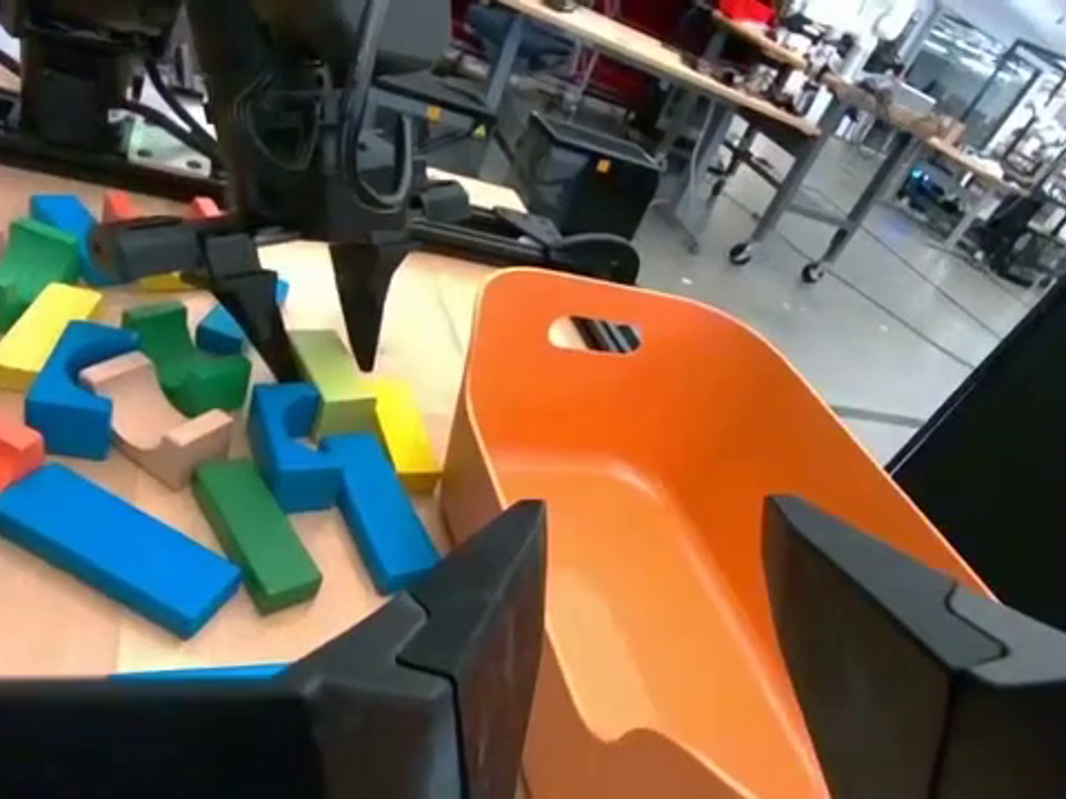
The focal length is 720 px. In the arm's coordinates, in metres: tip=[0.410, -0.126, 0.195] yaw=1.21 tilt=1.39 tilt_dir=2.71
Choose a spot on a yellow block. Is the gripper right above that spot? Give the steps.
Yellow block: at (67, 302)
Going straight down, the gripper lands: below the image
Offset right in the image ≈ -0.217 m
Offset up in the image ≈ 0.241 m
Image right, in the arm's axes = (cos(yaw), sin(yaw)) = (cos(1.21), sin(1.21)) = (0.353, 0.936)
Image up, in the arm's axes = (-sin(yaw), cos(yaw)) = (-0.936, 0.353)
Move = offset right * image right + offset up * image up = -0.217 * (0.353, 0.936) + 0.241 * (-0.936, 0.353) = (-0.302, -0.118) m
New position = tip + move = (0.410, -0.126) + (-0.302, -0.118) = (0.108, -0.244) m
Distance to move = sqrt((-0.302)^2 + (-0.118)^2) = 0.324 m
Lined up (within 0.02 m)? 0.324 >= 0.02, so no
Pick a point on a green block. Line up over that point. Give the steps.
Green block: at (249, 522)
Going straight down, the gripper lands: below the image
Offset right in the image ≈ -0.090 m
Offset up in the image ≈ 0.146 m
Image right, in the arm's axes = (cos(yaw), sin(yaw)) = (cos(1.21), sin(1.21)) = (0.353, 0.936)
Image up, in the arm's axes = (-sin(yaw), cos(yaw)) = (-0.936, 0.353)
Move = offset right * image right + offset up * image up = -0.090 * (0.353, 0.936) + 0.146 * (-0.936, 0.353) = (-0.168, -0.033) m
New position = tip + move = (0.410, -0.126) + (-0.168, -0.033) = (0.242, -0.159) m
Distance to move = sqrt((-0.168)^2 + (-0.033)^2) = 0.171 m
Lined up to begin with (within 0.02 m)? 0.171 >= 0.02, so no
